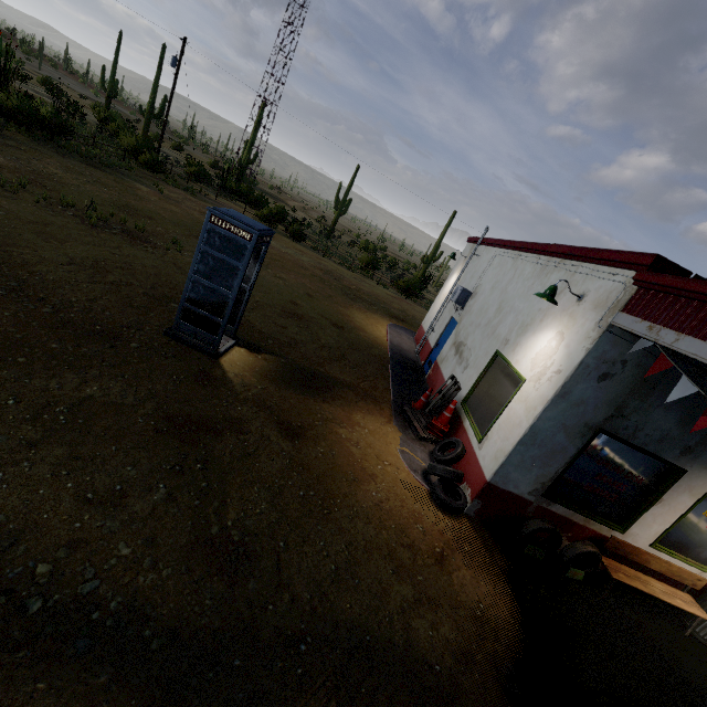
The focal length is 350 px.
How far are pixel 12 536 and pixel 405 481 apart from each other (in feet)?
17.5

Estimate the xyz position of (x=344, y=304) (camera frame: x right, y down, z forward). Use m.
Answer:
(-0.44, -2.29, 16.47)

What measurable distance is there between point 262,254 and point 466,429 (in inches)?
227

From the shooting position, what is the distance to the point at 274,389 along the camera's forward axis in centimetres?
728

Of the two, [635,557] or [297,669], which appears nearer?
[297,669]

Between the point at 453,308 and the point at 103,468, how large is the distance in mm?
11343

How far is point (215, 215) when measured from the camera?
6359 millimetres

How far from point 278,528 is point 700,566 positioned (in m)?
7.85

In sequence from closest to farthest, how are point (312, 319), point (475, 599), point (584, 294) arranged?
point (475, 599) → point (584, 294) → point (312, 319)

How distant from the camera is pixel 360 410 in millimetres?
8039

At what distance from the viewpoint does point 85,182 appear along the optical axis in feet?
47.9

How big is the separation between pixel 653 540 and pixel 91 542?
867 cm

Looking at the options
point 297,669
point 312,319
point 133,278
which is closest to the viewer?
point 297,669

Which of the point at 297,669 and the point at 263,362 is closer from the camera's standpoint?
the point at 297,669

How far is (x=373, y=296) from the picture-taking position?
21.6 metres

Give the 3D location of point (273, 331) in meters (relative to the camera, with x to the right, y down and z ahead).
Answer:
(-2.22, -0.60, 9.80)

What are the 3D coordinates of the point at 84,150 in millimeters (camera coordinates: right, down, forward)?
(-15766, -11881, 20719)

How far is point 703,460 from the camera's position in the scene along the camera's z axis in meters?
5.82

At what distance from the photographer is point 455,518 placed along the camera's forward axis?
6238mm

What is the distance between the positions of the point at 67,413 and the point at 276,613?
3.53 metres

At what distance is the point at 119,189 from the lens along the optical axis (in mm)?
16188

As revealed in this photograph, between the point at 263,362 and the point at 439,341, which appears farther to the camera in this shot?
the point at 439,341

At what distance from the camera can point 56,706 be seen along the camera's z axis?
95.6 inches
